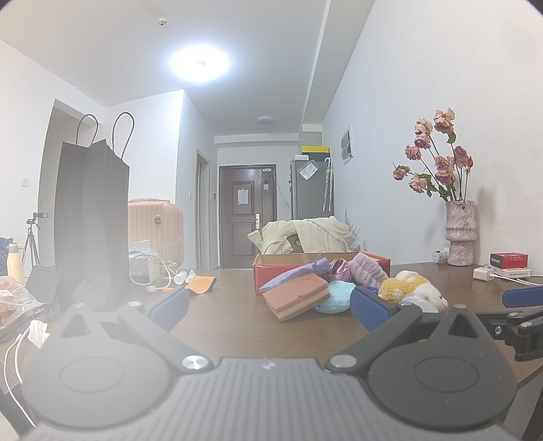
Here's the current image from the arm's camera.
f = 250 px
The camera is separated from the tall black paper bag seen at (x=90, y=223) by 38.7 cm.
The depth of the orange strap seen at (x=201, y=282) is 60.3 cm.
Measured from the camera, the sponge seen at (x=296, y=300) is 39.6 cm away.
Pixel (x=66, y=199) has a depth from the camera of 36.2 cm.
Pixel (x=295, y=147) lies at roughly 504.8 cm from the camera.
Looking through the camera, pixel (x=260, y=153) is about 508.6 cm away.
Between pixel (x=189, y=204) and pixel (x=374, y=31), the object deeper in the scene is pixel (x=189, y=204).
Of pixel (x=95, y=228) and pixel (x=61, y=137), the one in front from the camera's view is pixel (x=95, y=228).
